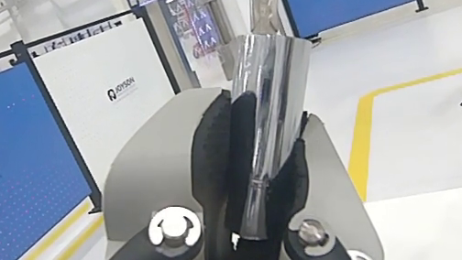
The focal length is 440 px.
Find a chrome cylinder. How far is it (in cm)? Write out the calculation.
Position in the image: (268, 89)
Endpoints: (248, 238), (273, 33)
Size in pixels = √((273 - 248)² + (238 - 33)²) = 207 px
True size ≈ 5.0 cm
Depth = focal length × true size / size in pixels = 440 × 5.0 / 207 = 10.6 cm
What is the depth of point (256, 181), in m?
0.105
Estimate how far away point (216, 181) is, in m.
0.102
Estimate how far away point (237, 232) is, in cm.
10.3
